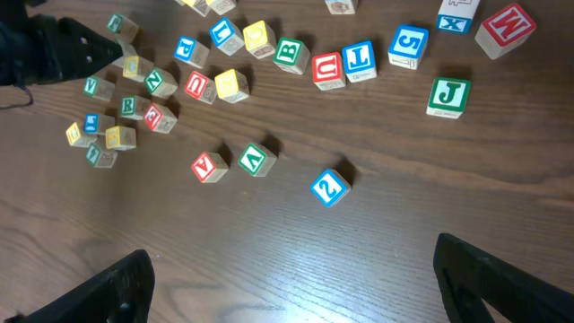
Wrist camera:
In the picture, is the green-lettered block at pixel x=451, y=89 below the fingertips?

No.

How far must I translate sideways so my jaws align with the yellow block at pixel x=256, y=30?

Just about 36 millimetres to the left.

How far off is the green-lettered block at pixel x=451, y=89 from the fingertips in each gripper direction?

153 millimetres to the right, 20 millimetres up and 198 millimetres forward in the gripper frame.

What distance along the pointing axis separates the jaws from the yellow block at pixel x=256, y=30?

About 312 millimetres, forward only.

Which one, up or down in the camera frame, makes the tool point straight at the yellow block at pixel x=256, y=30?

Up in the wrist-cam view.

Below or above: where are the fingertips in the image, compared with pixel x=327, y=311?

The fingertips appear above pixel x=327, y=311 in the image.

